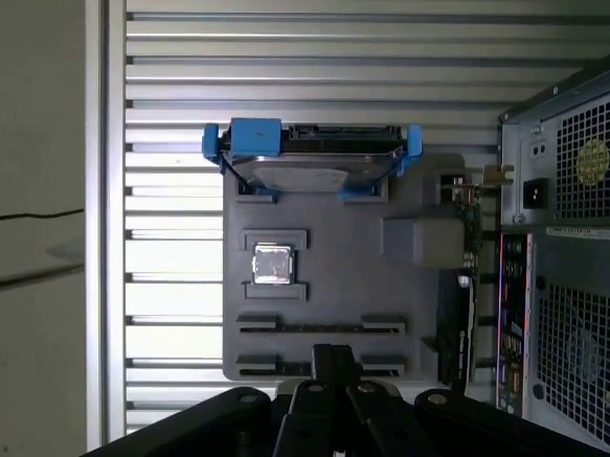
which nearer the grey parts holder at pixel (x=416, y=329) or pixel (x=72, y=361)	The grey parts holder at pixel (x=416, y=329).
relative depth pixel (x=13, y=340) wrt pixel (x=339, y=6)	31 inches.
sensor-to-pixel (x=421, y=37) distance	15 inches.
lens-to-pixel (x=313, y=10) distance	15 inches.
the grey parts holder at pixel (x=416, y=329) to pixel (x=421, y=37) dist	10 inches.
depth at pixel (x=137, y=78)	15 inches.
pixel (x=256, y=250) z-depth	14 inches.
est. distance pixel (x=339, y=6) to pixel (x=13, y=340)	50 inches.
